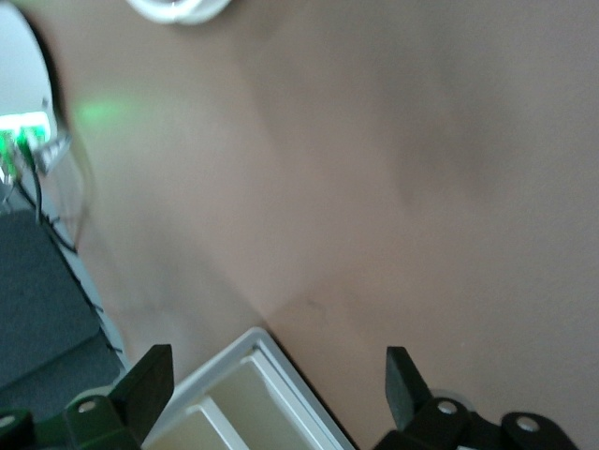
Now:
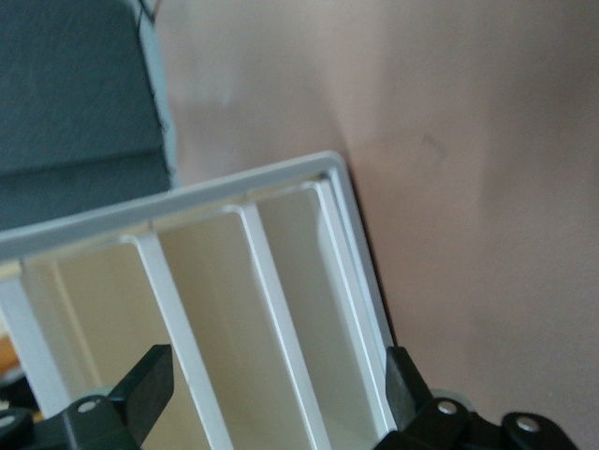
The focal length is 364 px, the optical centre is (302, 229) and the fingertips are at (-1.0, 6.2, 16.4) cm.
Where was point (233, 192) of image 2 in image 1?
[190, 397]
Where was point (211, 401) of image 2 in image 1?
out of view
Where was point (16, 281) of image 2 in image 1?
out of view
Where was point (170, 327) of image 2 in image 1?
out of view
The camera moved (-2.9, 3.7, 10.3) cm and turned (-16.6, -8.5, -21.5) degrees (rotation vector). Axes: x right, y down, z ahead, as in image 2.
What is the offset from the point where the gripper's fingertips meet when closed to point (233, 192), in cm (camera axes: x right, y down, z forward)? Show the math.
Same point in image 1: (190, 397)
Lens distortion: small
With the camera's turn undone = (190, 397) rotated by (16.6, 8.5, 21.5) degrees = (222, 243)
Parallax in y = 243 - 192 = 51 px
Pixels from centre = 243 - 229 = 14 px
Depth = (focal length × move down - pixels from centre × move ahead) / parallax = (364 × 3.7 - 14 × 10.3) / 51 = (1346.8 - 144.2) / 51 = 1202.6 / 51 = 23.6 cm
Right of the camera = (x - centre x) × depth / focal length = (233 - 302) × 23.6 / 364 = -4.5 cm
Down from the camera = (y - centre y) × depth / focal length = (192 - 229) × 23.6 / 364 = -2.4 cm
From the fingertips = (right, down, depth) - fingertips = (-4.5, -2.4, 23.6) - (-1.0, 6.2, 16.4) = (-3.5, -8.6, 7.2) cm
Between the fingers? no
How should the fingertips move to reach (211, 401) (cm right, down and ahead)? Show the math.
Same point in image 1: out of view, so can't triangulate
Depth by eye ≈ 21.3 cm
Right of the camera = (x - centre x) × depth / focal length = (211 - 302) × 21.3 / 364 = -5.3 cm
Down from the camera = (y - centre y) × depth / focal length = (401 - 229) × 21.3 / 364 = 10.1 cm
From the fingertips = (right, down, depth) - fingertips = (-5.3, 10.1, 21.3) - (-1.0, 6.2, 16.4) = (-4.3, 3.9, 4.9) cm
Between the fingers? no
